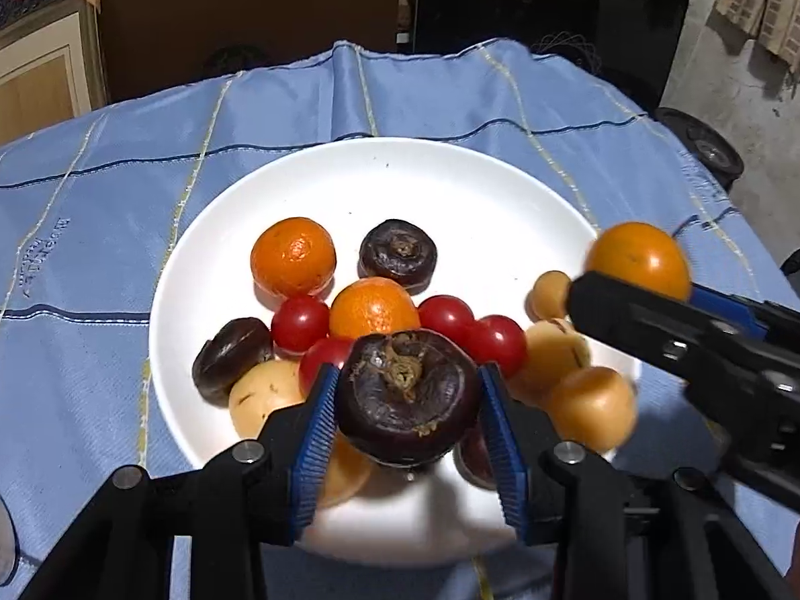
Which is nearer in depth, the white oval plate or the red tomato at (497, 338)?
A: the white oval plate
B: the red tomato
B: the red tomato
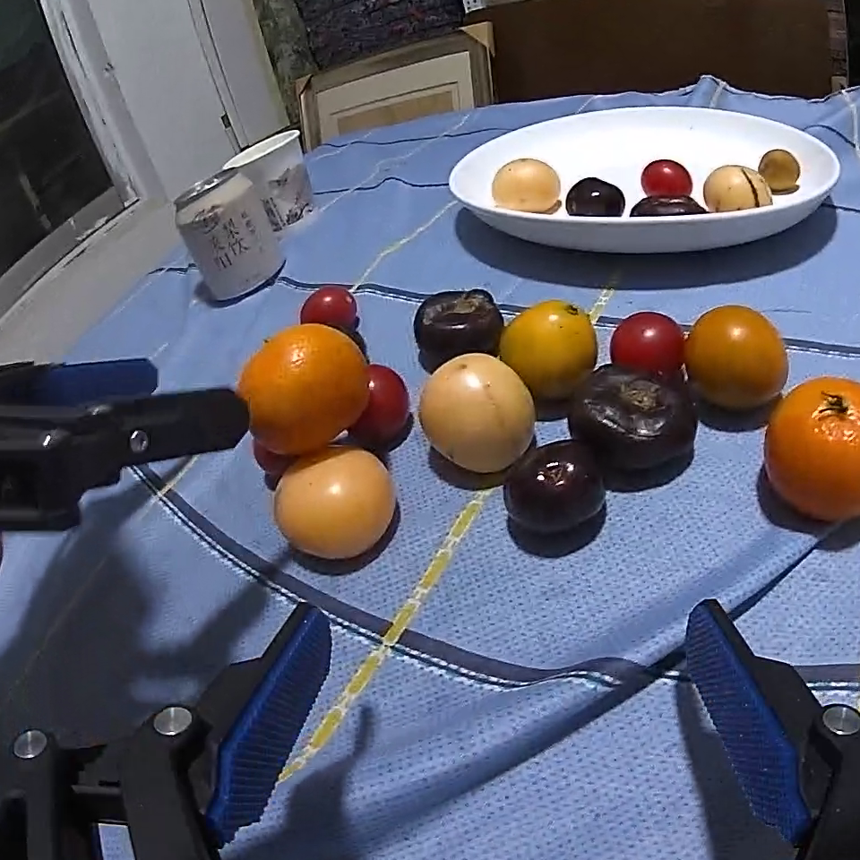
Which is nearer in depth, the dark fruit at (554, 489) or the white plate?
A: the white plate
B: the dark fruit
B: the dark fruit
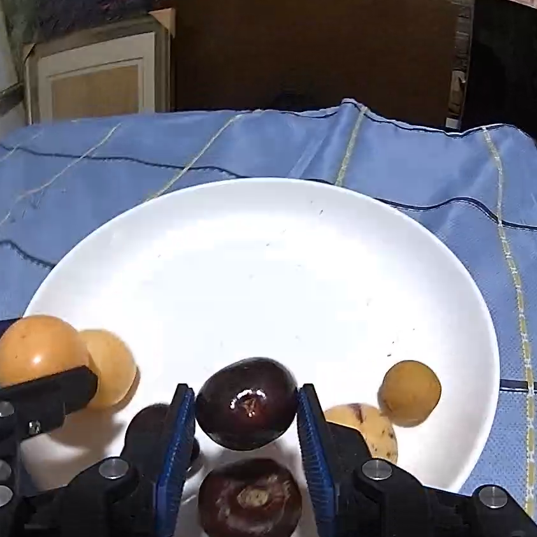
Which is nearer in depth, the white plate or the dark fruit at (246, 404)?
A: the white plate
B: the dark fruit
B: the dark fruit
